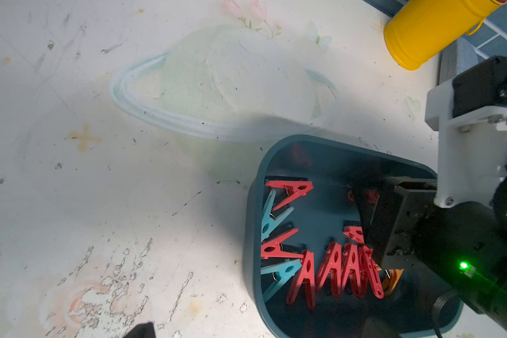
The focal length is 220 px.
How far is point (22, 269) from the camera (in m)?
0.17
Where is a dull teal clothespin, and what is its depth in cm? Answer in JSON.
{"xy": [284, 269], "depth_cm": 22.7}
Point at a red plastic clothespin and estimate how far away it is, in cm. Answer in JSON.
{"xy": [331, 264], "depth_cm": 24.4}
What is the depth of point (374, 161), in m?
0.23
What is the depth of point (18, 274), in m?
0.17
